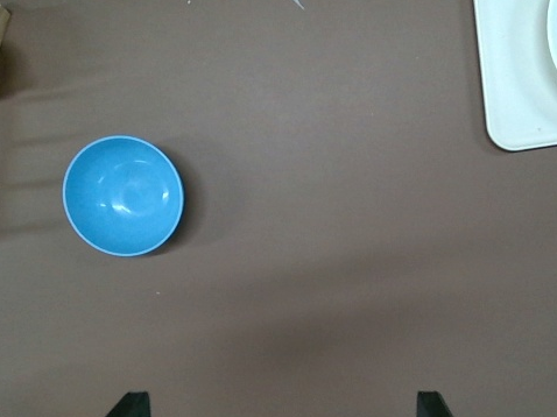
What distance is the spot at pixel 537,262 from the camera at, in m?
0.536 metres
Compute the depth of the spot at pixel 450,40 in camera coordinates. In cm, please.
52.9 centimetres
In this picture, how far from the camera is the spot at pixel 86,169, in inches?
21.1 inches
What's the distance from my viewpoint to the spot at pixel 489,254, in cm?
54.1 centimetres
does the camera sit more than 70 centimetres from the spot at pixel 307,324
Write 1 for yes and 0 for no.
0
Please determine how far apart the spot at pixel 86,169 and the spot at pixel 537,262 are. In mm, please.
554 millimetres
